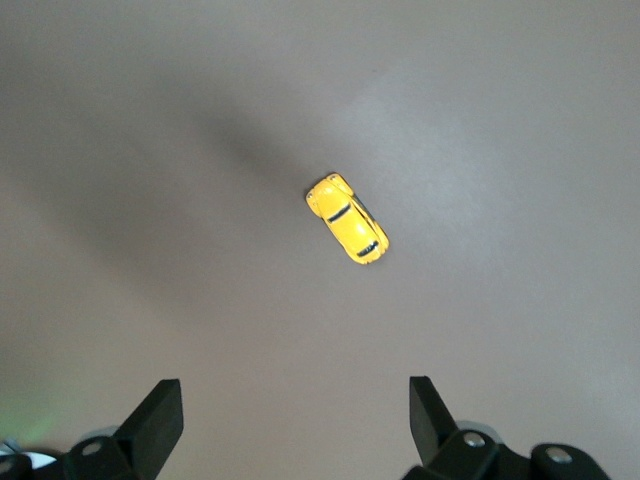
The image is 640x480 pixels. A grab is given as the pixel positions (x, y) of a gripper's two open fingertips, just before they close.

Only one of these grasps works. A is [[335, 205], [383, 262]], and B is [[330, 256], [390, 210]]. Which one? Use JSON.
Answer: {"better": "B", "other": "finger_hits_object"}

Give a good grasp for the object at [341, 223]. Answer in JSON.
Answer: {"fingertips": [[326, 235], [373, 201]]}

